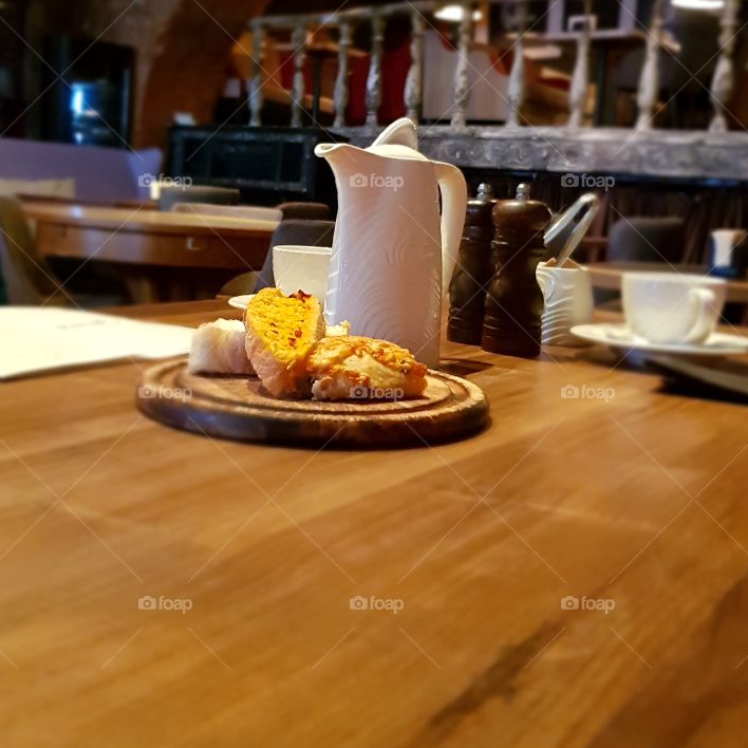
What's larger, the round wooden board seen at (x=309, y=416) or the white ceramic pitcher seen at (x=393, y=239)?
The round wooden board is physically larger.

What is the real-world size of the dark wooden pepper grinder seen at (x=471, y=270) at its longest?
Roughly 13.6 centimetres at its longest.

